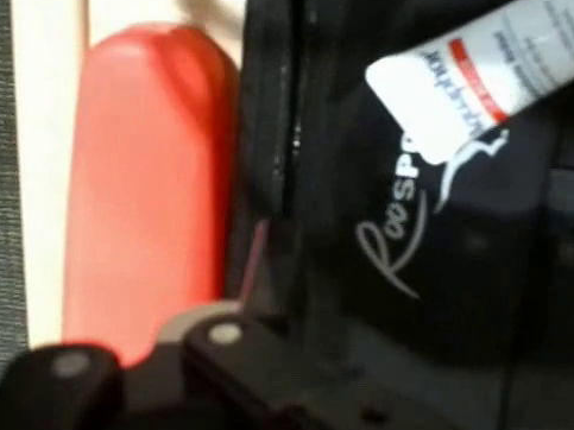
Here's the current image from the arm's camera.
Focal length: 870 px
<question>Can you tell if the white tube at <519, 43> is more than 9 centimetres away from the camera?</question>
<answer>Yes.</answer>
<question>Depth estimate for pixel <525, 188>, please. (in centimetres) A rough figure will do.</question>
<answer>Roughly 20 centimetres.</answer>
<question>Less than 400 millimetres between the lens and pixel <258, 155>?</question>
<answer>Yes.</answer>
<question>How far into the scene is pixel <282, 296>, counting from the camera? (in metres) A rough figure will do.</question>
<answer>It's about 0.13 metres away.</answer>
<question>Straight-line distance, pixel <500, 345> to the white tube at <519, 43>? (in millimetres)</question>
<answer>79 millimetres or so.</answer>
